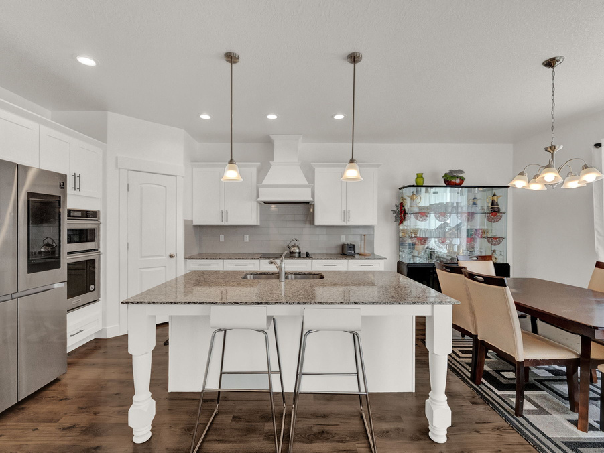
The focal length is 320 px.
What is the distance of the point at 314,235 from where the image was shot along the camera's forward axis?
4.94 m

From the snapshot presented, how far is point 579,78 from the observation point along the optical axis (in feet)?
9.19

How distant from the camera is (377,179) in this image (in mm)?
4776

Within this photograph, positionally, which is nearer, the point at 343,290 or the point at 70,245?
the point at 343,290

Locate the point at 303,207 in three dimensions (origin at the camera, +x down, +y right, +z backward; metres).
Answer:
(-0.30, 0.02, -4.93)

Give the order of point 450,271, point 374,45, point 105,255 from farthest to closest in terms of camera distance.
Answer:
point 105,255 → point 450,271 → point 374,45

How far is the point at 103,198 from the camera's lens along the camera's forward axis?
352 cm

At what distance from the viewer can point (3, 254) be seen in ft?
6.69

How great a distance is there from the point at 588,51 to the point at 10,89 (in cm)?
496

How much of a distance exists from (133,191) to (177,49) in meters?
2.02

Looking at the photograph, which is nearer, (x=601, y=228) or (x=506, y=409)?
(x=506, y=409)

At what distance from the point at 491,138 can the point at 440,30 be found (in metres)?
3.23

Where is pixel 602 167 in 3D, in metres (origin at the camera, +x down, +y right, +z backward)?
(-0.63, 3.23, -3.48)

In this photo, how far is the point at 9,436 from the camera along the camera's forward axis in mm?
1874

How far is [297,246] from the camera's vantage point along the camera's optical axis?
15.5 ft

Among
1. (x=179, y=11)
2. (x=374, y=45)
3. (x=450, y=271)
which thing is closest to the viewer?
(x=179, y=11)

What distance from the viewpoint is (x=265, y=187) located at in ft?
14.4

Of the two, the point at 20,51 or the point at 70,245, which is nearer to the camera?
the point at 20,51

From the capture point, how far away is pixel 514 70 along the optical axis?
8.70 ft

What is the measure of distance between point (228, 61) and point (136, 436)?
2635mm

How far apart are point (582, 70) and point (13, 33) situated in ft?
14.2

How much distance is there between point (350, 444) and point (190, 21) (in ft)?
9.08

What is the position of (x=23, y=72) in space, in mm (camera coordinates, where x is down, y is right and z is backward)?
(-1325, -2393, -2645)
